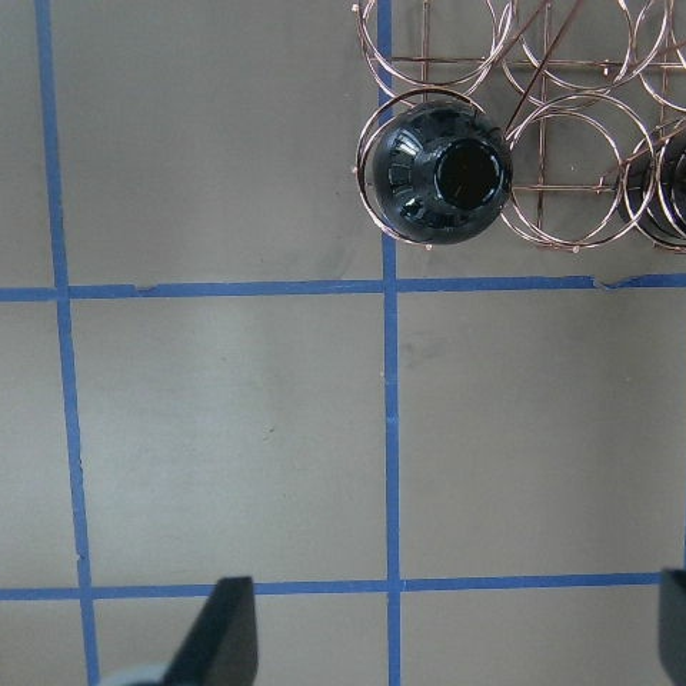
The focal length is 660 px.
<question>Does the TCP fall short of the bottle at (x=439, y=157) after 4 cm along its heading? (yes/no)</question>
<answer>Yes.</answer>
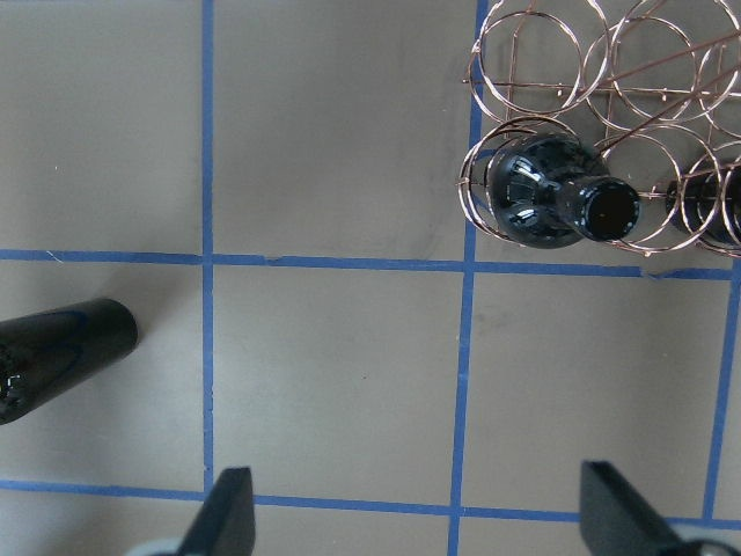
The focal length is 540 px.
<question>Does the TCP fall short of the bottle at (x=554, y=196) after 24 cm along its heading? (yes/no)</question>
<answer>No.</answer>
